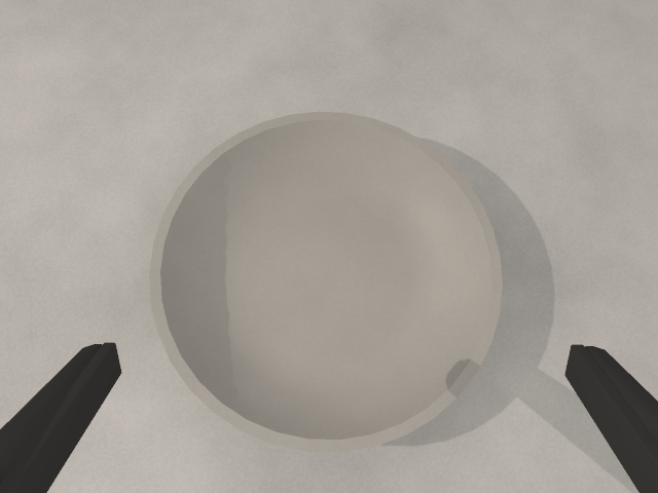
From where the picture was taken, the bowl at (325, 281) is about 156 millimeters away.
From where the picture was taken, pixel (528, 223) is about 170 millimeters away.
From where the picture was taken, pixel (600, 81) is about 189 millimeters away.
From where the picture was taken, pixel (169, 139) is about 173 millimeters away.
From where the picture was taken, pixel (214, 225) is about 155 millimeters away.
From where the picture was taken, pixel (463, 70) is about 188 millimeters away.
